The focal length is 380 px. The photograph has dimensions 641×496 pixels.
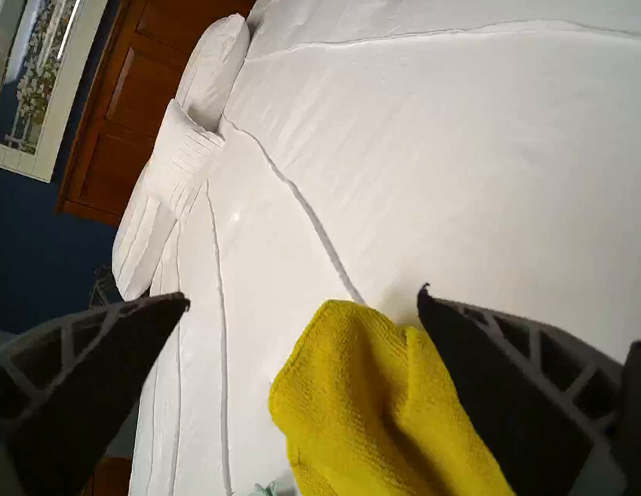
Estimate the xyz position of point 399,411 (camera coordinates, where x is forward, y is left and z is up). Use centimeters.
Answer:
(17.4, -3.6, -7.5)

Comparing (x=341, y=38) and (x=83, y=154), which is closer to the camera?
(x=341, y=38)

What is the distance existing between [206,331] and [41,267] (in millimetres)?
2142

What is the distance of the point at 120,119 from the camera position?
182.3 cm

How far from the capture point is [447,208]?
0.231 metres

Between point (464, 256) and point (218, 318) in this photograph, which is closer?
point (464, 256)

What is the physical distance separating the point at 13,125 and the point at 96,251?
0.878 m

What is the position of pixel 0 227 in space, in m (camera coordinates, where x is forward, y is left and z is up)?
(1.939, 1.911, 0.085)

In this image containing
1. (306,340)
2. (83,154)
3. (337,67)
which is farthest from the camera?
(83,154)

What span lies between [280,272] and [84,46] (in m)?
1.988

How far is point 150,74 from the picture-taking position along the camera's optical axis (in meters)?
1.760

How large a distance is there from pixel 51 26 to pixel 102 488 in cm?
220.9

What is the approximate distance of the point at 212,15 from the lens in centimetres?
170.9

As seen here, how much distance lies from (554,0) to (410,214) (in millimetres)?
167

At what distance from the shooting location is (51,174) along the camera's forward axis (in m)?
1.908

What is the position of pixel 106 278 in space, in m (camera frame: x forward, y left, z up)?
(2.008, 1.205, -0.188)

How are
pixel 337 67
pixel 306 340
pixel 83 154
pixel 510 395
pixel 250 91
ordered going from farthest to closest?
1. pixel 83 154
2. pixel 250 91
3. pixel 337 67
4. pixel 306 340
5. pixel 510 395

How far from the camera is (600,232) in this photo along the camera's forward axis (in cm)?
15.0

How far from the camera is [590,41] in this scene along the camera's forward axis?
0.170 meters

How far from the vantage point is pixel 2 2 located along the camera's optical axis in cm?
139.5

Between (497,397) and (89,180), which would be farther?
(89,180)

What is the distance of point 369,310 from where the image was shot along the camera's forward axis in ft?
0.665

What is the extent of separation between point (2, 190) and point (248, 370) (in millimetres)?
2289
